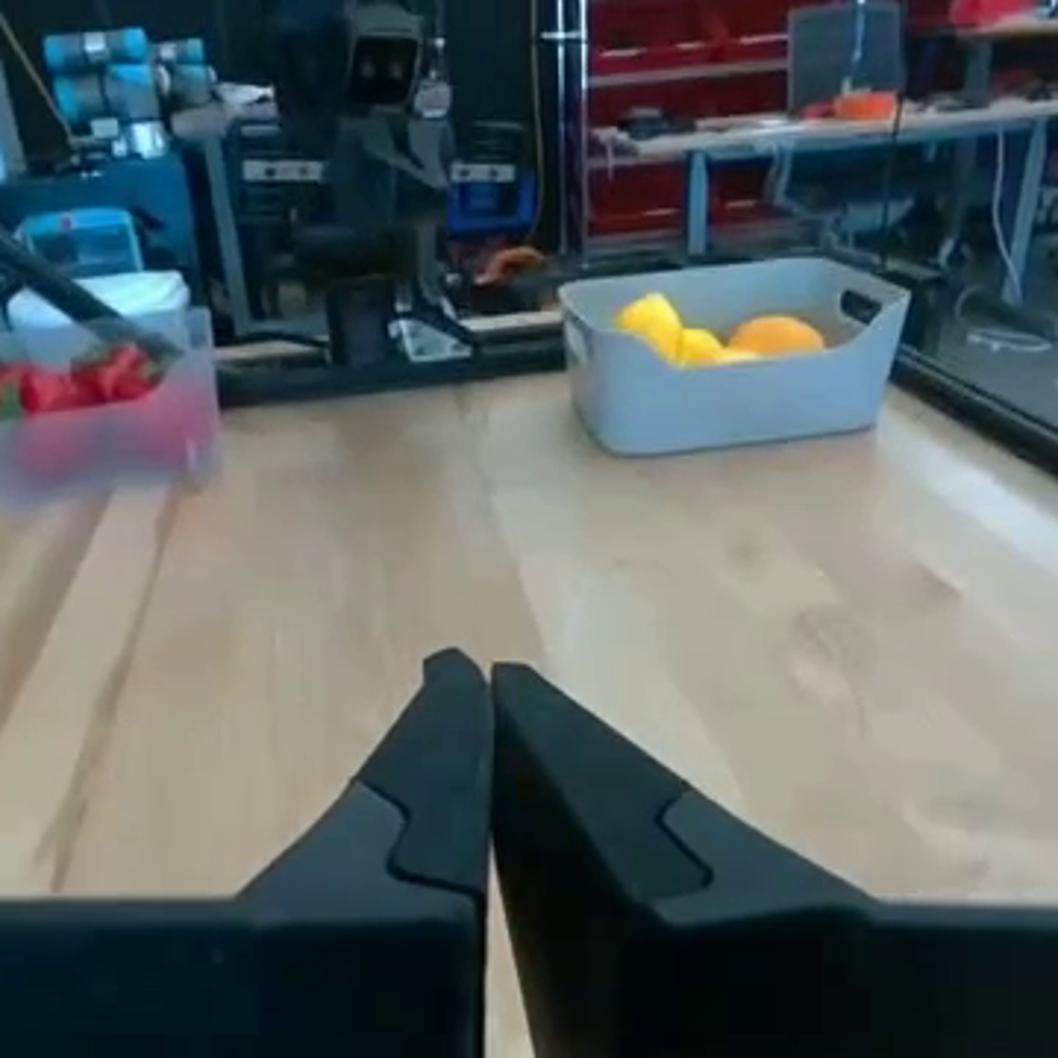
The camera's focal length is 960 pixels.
Tell me if the white basket at (656, 409) is wider than 20 inches. Answer: No
The white basket at (656, 409) — depth, in inches? Answer: 22.7
